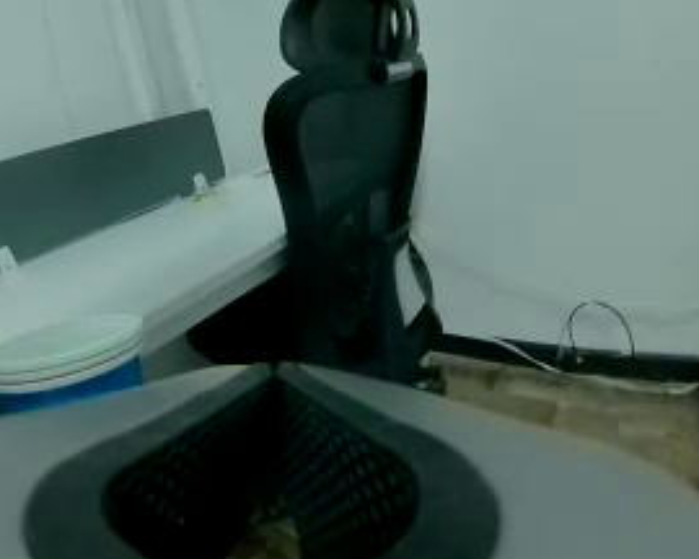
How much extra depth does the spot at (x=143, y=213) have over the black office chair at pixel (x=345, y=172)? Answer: 33 centimetres.
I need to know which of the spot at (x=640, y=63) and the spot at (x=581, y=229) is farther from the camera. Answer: The spot at (x=581, y=229).
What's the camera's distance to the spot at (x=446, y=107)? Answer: 99 centimetres.
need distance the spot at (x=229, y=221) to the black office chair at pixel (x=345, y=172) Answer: 28 centimetres.
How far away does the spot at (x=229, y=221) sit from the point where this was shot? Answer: 78 centimetres.
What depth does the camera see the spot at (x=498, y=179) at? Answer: 103 centimetres.
